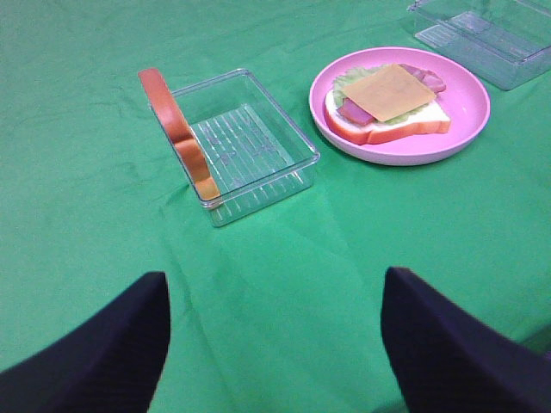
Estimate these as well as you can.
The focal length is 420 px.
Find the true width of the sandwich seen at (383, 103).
The sandwich seen at (383, 103) is approximately 137 mm in width.
